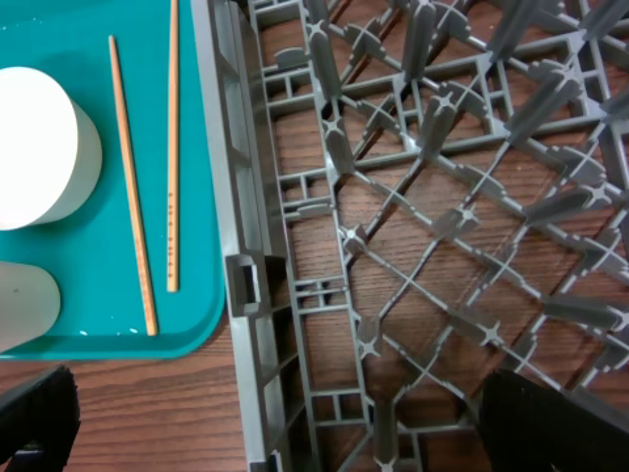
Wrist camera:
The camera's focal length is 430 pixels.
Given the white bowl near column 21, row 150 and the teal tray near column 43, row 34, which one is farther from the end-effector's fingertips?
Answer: The teal tray
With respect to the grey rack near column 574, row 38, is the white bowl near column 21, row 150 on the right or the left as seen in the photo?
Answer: Left
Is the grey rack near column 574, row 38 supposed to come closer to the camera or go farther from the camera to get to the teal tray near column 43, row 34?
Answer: Farther
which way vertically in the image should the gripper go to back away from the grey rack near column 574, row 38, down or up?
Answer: Down
